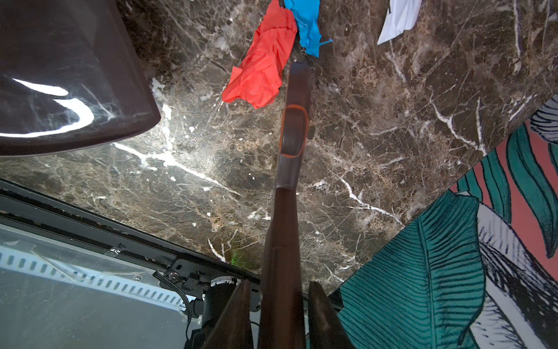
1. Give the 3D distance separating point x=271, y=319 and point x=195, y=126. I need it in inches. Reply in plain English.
The estimated distance from point x=195, y=126 to point x=271, y=319 is 8in.
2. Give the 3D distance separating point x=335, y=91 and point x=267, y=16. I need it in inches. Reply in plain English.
The estimated distance from point x=267, y=16 to point x=335, y=91 is 4in.
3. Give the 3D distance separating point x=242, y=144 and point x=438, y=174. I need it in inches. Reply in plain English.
The estimated distance from point x=438, y=174 to point x=242, y=144 is 13in.
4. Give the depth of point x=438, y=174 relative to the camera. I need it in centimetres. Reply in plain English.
From where the picture was taken, point x=438, y=174 is about 34cm away.
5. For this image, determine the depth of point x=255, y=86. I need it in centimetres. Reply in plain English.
From where the picture was taken, point x=255, y=86 is about 21cm away.
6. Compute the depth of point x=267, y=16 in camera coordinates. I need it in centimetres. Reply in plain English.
Point x=267, y=16 lies at roughly 19cm from the camera.
